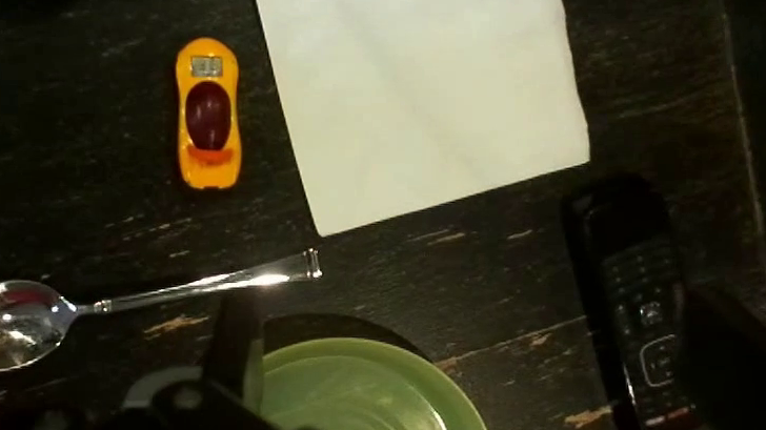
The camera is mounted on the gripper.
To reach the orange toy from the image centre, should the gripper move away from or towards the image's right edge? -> Away from
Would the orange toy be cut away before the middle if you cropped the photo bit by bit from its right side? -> No
